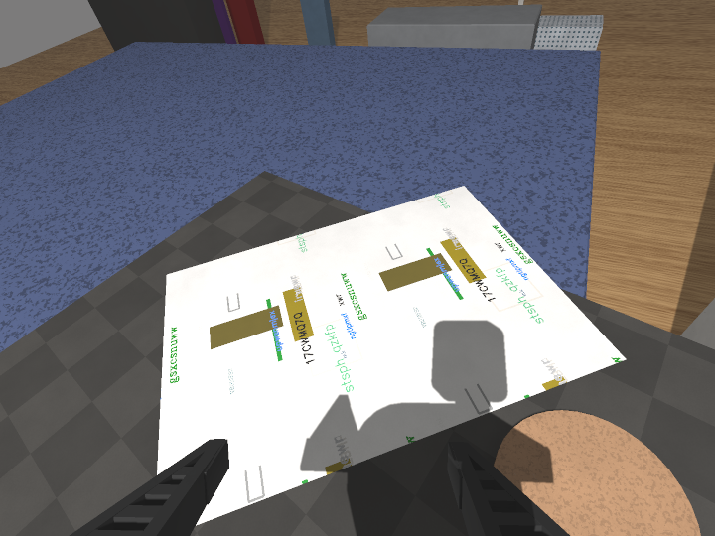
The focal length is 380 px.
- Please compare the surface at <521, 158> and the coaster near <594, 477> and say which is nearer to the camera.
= coaster near <594, 477>
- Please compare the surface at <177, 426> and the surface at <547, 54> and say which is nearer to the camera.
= surface at <177, 426>
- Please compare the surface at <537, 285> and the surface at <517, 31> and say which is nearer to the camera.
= surface at <537, 285>
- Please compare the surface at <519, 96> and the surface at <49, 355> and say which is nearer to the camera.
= surface at <49, 355>
